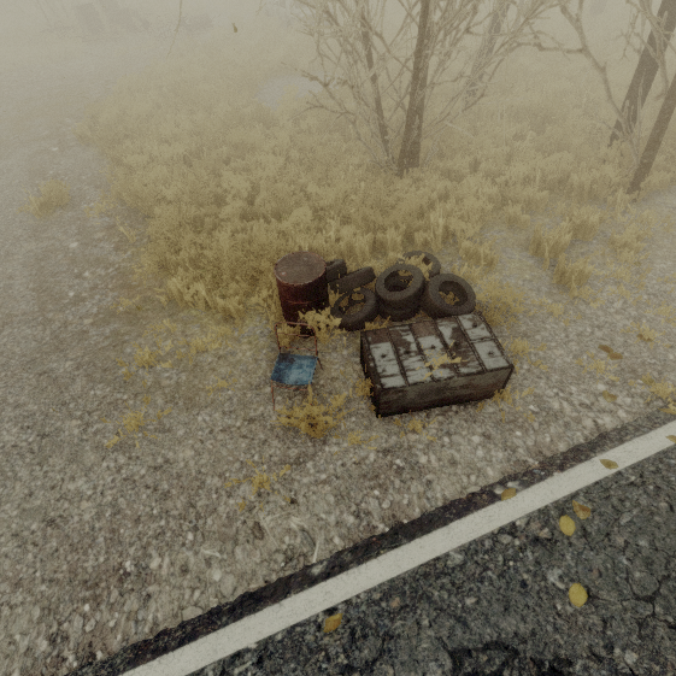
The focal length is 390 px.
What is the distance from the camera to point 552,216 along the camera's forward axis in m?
6.23

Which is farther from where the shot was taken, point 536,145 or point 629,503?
point 536,145

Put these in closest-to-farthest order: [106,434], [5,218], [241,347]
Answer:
[106,434] < [241,347] < [5,218]

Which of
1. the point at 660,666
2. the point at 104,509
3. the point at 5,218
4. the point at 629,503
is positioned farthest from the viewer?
the point at 5,218

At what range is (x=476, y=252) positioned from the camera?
5.40 meters

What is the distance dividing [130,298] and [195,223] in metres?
1.94

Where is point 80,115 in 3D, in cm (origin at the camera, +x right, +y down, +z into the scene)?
(-770, -664, 1114)

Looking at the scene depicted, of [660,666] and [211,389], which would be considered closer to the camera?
[660,666]

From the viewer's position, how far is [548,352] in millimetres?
4441

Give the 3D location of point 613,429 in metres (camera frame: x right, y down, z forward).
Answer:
(2.58, 0.86, 3.75)

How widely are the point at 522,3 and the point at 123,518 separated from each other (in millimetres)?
14037

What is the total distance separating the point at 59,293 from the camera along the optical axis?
5.81 metres

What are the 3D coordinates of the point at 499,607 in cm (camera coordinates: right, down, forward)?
(112, 189, 275)

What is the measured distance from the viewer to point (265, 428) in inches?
155

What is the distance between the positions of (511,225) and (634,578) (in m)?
4.80

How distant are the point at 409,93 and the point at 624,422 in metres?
5.57

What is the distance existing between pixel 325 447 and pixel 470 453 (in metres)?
1.36

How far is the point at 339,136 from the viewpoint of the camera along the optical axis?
854 centimetres

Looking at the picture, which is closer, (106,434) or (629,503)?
(629,503)

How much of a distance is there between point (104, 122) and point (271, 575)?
11118mm

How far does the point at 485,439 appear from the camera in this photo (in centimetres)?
376

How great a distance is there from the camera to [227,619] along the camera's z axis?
109 inches

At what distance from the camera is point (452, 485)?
3.46 m
